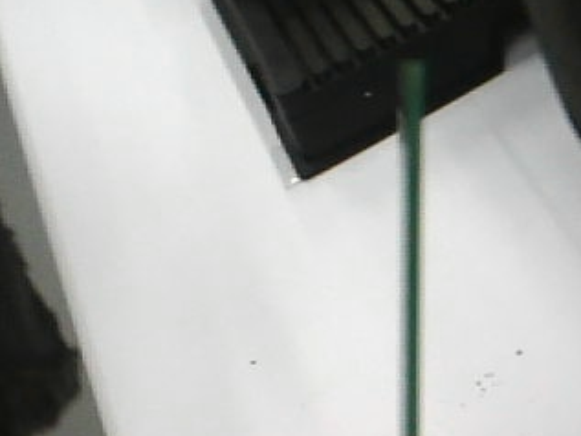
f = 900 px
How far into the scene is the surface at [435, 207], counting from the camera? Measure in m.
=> 0.336 m
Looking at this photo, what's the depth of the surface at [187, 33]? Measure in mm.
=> 446 mm
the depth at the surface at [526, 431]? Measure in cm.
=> 27.2 cm
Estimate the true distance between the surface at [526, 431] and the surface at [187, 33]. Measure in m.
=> 0.262 m
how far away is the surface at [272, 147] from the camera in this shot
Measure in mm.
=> 383 mm
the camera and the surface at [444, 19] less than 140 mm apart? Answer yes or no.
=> No
